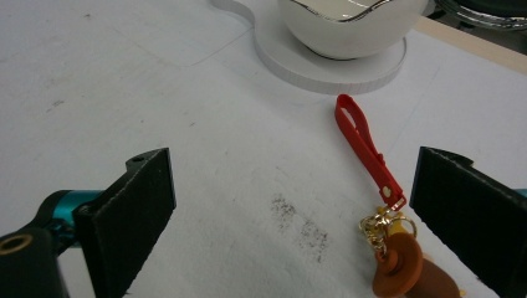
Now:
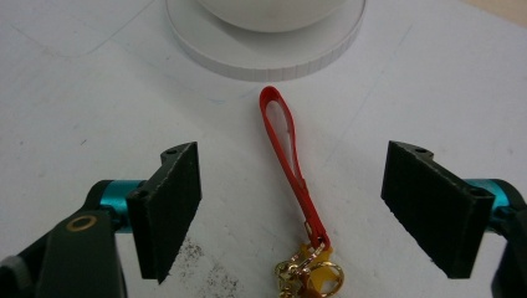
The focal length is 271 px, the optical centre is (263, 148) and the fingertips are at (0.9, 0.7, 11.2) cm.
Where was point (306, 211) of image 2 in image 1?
[384, 178]
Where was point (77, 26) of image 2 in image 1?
[184, 47]
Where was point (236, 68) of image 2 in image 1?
[315, 81]
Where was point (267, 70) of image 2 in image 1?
[339, 84]
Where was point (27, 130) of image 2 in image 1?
[147, 113]
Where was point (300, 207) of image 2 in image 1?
[374, 181]
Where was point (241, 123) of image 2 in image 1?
[319, 121]
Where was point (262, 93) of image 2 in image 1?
[338, 98]
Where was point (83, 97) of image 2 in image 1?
[191, 94]
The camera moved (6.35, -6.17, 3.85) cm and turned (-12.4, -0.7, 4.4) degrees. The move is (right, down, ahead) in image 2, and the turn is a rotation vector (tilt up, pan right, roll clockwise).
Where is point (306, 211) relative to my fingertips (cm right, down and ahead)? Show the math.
Match in image 1: (384, 178)
Lens distortion: small
Without the rotation = (384, 178) rotated by (12.4, 0.7, -4.4) degrees = (388, 110)
Parallax in y = 110 - 211 = -101 px
Pixels from centre = 110 - 148 = -38 px
Depth = (focal length * move down - pixels from centre * move ahead) / parallax = (271 * (-6.17) - (-38) * 3.85) / (-101) = (-1672.07 - (-146.3)) / (-101) = -1525.77 / (-101) = 15.1 cm
Right of the camera = (x - centre x) * depth / focal length = (306 - 263) * 15.1 / 271 = 2.4 cm
Down from the camera = (y - centre y) * depth / focal length = (211 - 148) * 15.1 / 271 = 3.5 cm
From the fingertips = (right, down, depth) - fingertips = (2.4, 3.5, 15.1) - (0.9, 0.7, 11.2) = (1.5, 2.8, 3.9) cm
Between the fingers? no
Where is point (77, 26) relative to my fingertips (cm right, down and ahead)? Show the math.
Match in image 1: (184, 47)
Lens distortion: small
Without the rotation = (184, 47) rotated by (12.4, 0.7, -4.4) degrees = (168, -19)
Parallax in x = 168 - 77 = 91 px
Pixels from centre = 168 - 263 = -95 px
Depth = (focal length * move right - pixels from centre * move ahead) / parallax = (271 * 6.35 - (-95) * 3.85) / 91 = (1720.85 - (-365.75)) / 91 = 2086.6 / 91 = 22.9 cm
Right of the camera: about -15.8 cm
Down from the camera: about -10.5 cm
From the fingertips = (right, down, depth) - fingertips = (-15.8, -10.5, 22.9) - (0.9, 0.7, 11.2) = (-16.7, -11.2, 11.7) cm
Between the fingers? no
